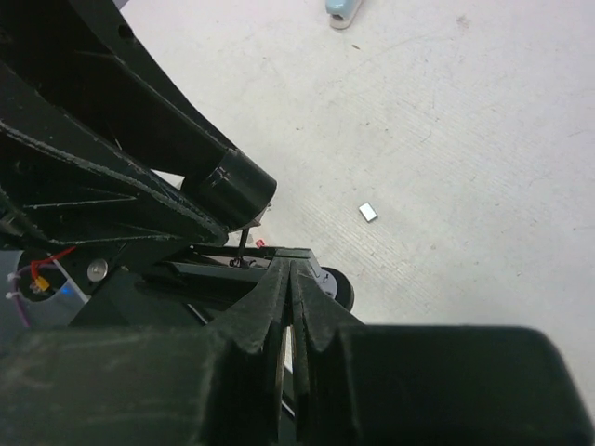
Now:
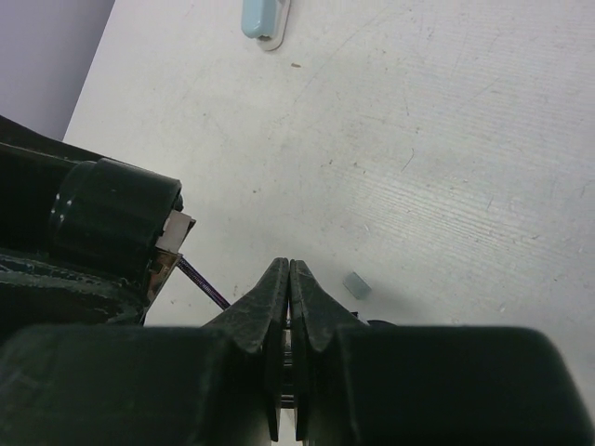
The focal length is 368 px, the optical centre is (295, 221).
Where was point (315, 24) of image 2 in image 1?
[378, 23]
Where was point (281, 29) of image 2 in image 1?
[351, 16]
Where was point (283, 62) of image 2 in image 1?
[345, 41]
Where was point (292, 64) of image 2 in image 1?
[353, 45]
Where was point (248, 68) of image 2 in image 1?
[314, 35]
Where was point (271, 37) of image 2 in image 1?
[343, 19]
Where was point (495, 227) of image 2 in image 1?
[474, 193]
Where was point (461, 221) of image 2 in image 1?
[452, 185]
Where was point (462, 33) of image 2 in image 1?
[482, 67]
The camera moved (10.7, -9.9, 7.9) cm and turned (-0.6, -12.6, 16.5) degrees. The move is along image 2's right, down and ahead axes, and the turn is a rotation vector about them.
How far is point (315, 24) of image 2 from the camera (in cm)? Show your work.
Match in image 1: (378, 23)
Lens distortion: small
Corrected for the turn = (378, 23) rotated by (0.6, 12.6, -16.5) degrees = (402, -22)
Disparity in x = 402 - 315 = 87 px
Pixels from centre = 402 - 295 = 107 px
Depth = (focal length * move right - pixels from centre * move ahead) / disparity = (368 * 10.7 - 107 * 7.9) / 87 = (3937.6 - 845.3) / 87 = 3092.3 / 87 = 35.5 cm
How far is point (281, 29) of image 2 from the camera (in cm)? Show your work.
Match in image 1: (351, 16)
Lens distortion: small
Corrected for the turn = (351, 16) rotated by (0.6, 12.6, -16.5) degrees = (371, -17)
Disparity in x = 371 - 281 = 90 px
Pixels from centre = 371 - 295 = 76 px
Depth = (focal length * move right - pixels from centre * move ahead) / disparity = (368 * 10.7 - 76 * 7.9) / 90 = (3937.6 - 600.4) / 90 = 3337.2 / 90 = 37.1 cm
